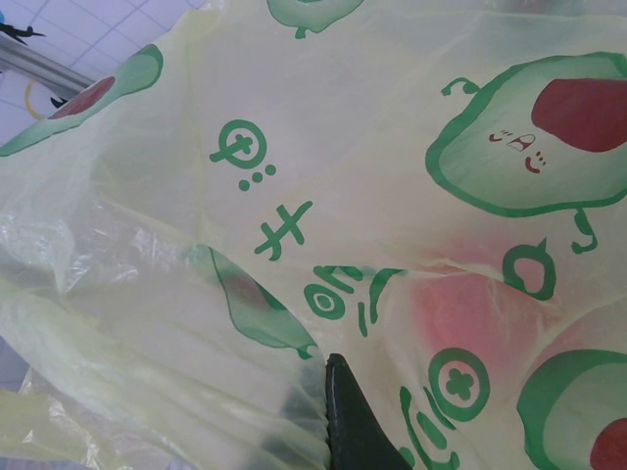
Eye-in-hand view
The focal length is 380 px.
Prompt: Point (x=74, y=48) is how far from the camera?
Response: 627 millimeters

Prompt: From the viewpoint of this shot, is point (x=52, y=91) under 300 millimeters away?
Response: nope

Prompt: How far away from the viewer does point (x=20, y=87) sit?
Response: 654 millimeters

Prompt: Nearer to camera: point (x=72, y=68), or point (x=72, y=25)?
Response: point (x=72, y=25)

